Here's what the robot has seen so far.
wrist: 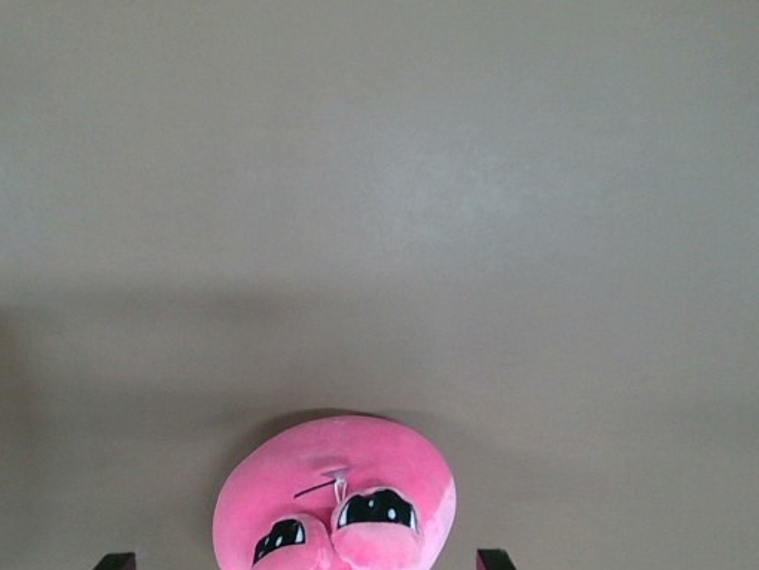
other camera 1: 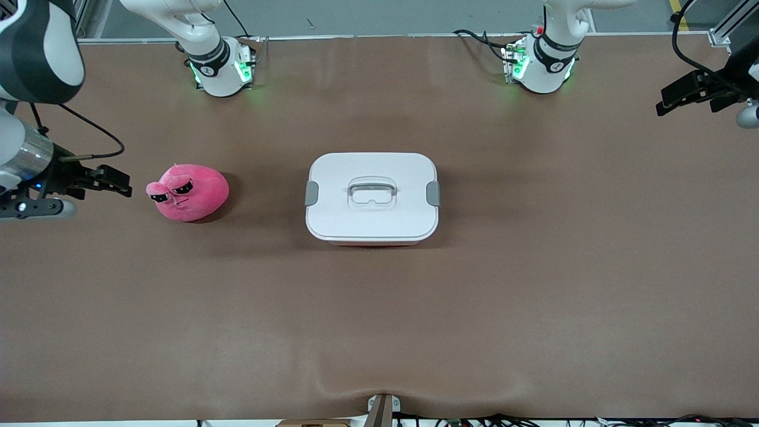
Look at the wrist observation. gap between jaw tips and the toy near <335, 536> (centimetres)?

19.1

